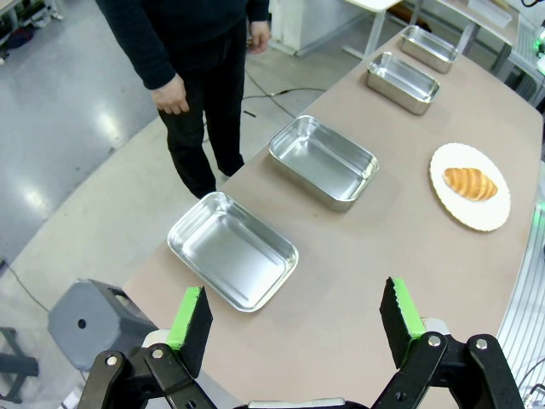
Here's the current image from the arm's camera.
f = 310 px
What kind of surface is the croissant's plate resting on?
It is resting on a plain tan tabletop.

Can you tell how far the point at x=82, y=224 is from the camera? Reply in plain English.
I'd say 59.0in.

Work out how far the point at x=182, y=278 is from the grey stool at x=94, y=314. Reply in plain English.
The distance is about 24.6in.

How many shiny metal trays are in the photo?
There are four shiny metal trays.

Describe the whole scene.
A table holds several metal trays and a croissant on a white plate, with black and green gripper fingers at the bottom of the view. A person in dark clothes stands beside the table, and a grey stool is on the floor nearby.

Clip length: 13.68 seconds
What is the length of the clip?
13.68 seconds

